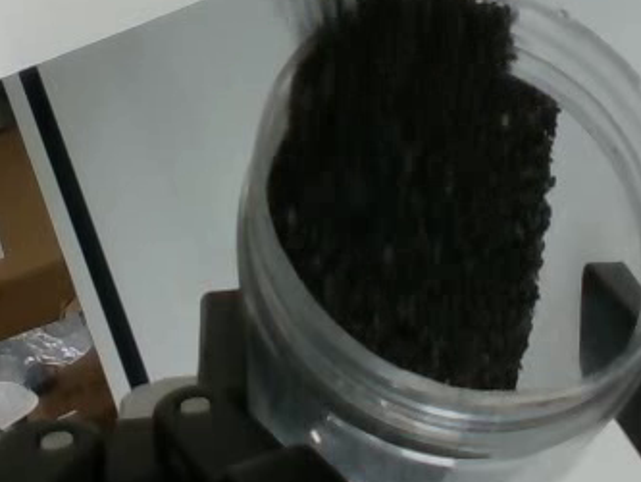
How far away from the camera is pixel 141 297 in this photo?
1.118 metres

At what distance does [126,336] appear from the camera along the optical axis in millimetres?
1062

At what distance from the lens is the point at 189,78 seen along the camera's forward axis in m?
1.107

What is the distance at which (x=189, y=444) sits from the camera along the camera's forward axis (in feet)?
0.435

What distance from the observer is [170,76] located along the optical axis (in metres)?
1.109

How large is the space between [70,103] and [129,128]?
6.3 centimetres

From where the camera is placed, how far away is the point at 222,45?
1099 millimetres

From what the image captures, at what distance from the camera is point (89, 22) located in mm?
837

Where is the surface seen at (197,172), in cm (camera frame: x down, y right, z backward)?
(-6.5, -11.8, -110.5)

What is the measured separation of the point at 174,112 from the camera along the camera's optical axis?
1109mm

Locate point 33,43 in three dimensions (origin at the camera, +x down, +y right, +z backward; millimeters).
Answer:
(-145, -211, -840)

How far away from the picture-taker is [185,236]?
1.109 meters

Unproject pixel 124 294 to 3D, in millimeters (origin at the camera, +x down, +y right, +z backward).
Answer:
(52, -191, -1124)

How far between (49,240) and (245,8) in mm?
458

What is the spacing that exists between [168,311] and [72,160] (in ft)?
0.565
